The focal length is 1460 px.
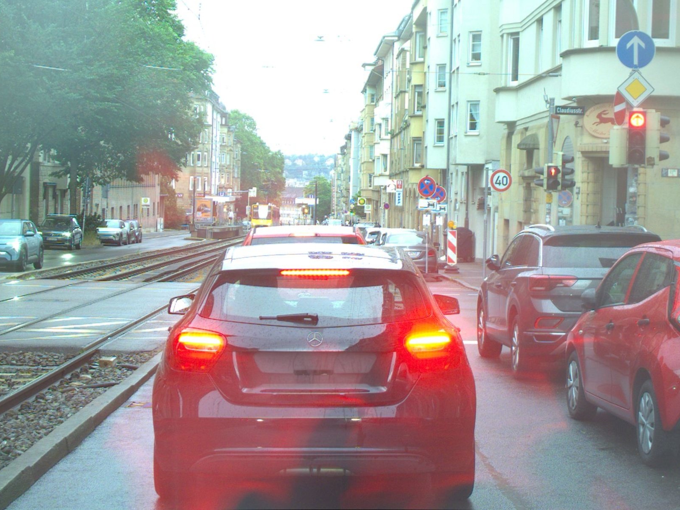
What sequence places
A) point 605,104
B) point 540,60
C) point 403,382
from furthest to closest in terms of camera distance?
point 540,60, point 605,104, point 403,382

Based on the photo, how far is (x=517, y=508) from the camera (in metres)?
7.76

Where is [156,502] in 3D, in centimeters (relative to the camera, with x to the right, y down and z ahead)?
(-100, 134, 792)

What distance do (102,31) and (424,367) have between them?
52108 mm

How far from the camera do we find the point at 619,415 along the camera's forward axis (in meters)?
10.5

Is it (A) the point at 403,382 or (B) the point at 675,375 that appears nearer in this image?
(A) the point at 403,382

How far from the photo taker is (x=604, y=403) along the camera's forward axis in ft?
36.0

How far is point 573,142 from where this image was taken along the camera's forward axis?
38590mm

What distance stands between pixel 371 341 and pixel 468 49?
2132 inches

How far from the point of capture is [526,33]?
48391mm

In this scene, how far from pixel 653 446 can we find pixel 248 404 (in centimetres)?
311

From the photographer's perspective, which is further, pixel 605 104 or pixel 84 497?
pixel 605 104

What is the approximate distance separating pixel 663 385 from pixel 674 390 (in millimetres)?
252

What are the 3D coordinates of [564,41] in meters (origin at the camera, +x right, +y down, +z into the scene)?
(6.44, -6.10, 41.75)

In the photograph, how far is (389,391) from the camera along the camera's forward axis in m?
7.43

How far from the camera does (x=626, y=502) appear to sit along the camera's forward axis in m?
8.34

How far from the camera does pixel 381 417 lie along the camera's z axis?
7.57 m

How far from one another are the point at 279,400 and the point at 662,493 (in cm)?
269

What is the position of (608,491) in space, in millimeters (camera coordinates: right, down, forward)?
(1602, 1399, 8688)

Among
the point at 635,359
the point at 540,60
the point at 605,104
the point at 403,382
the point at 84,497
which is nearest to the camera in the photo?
the point at 403,382

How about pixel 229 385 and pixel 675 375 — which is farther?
pixel 675 375

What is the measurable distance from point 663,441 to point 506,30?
4845cm

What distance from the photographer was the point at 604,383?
10992 millimetres
